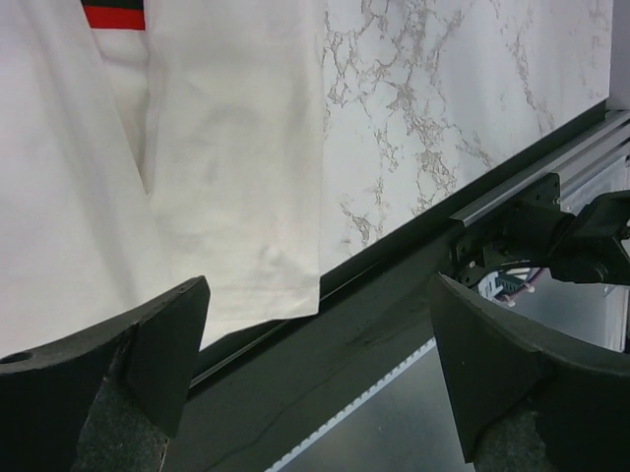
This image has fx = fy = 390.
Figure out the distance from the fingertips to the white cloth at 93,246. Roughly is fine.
7 in

